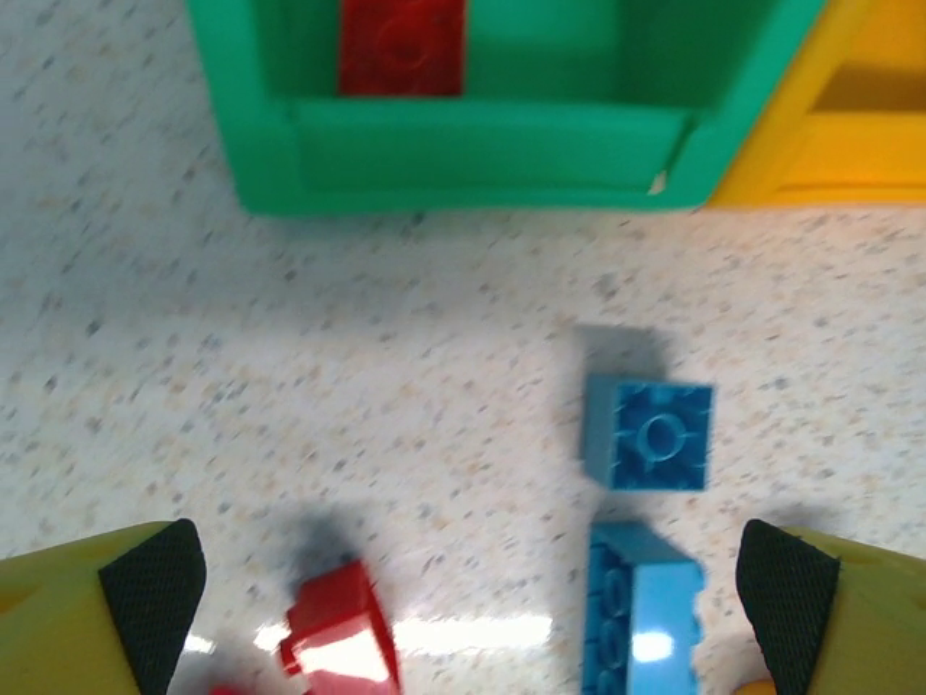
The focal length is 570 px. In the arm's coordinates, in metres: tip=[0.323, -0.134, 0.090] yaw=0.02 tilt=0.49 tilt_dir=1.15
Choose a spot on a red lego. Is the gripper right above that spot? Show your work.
Red lego: pixel (340, 637)
Where the gripper would land: (413, 451)
Gap right in the picture ≈ -0.022 m
Gap up in the picture ≈ -0.040 m
Picture right, in the arm's axes = (cos(yaw), sin(yaw)) = (cos(0.02), sin(0.02)) = (1.000, 0.020)
Picture up, in the arm's axes = (-sin(yaw), cos(yaw)) = (-0.020, 1.000)
Move = gap right × picture right + gap up × picture up = -0.022 × (1.000, 0.020) + (-0.040) × (-0.020, 1.000) = (-0.021, -0.040) m
New position = tip + move = (0.323, -0.134) + (-0.021, -0.040) = (0.302, -0.174) m
Distance to move = √((-0.021)² + (-0.040)²) = 0.045 m
Lined up (within 0.02 m)? 0.045 ≥ 0.02, so no
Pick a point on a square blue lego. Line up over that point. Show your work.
Square blue lego: pixel (651, 435)
Where the gripper would land: (413, 451)
Gap right in the picture ≈ 0.069 m
Gap up in the picture ≈ 0.006 m
Picture right, in the arm's axes = (cos(yaw), sin(yaw)) = (cos(0.02), sin(0.02)) = (1.000, 0.020)
Picture up, in the arm's axes = (-sin(yaw), cos(yaw)) = (-0.020, 1.000)
Move = gap right × picture right + gap up × picture up = 0.069 × (1.000, 0.020) + 0.006 × (-0.020, 1.000) = (0.069, 0.007) m
New position = tip + move = (0.323, -0.134) + (0.069, 0.007) = (0.392, -0.127) m
Distance to move = √(0.069² + 0.007²) = 0.069 m
Lined up to begin with (within 0.02 m)? 0.069 ≥ 0.02, so no
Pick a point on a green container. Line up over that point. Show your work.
Green container: pixel (478, 145)
Where the gripper would land: (413, 451)
Gap right in the picture ≈ 0.011 m
Gap up in the picture ≈ 0.079 m
Picture right, in the arm's axes = (cos(yaw), sin(yaw)) = (cos(0.02), sin(0.02)) = (1.000, 0.020)
Picture up, in the arm's axes = (-sin(yaw), cos(yaw)) = (-0.020, 1.000)
Move = gap right × picture right + gap up × picture up = 0.011 × (1.000, 0.020) + 0.079 × (-0.020, 1.000) = (0.009, 0.079) m
New position = tip + move = (0.323, -0.134) + (0.009, 0.079) = (0.332, -0.055) m
Distance to move = √(0.009² + 0.079²) = 0.080 m
Lined up to begin with (within 0.02 m)? 0.080 ≥ 0.02, so no
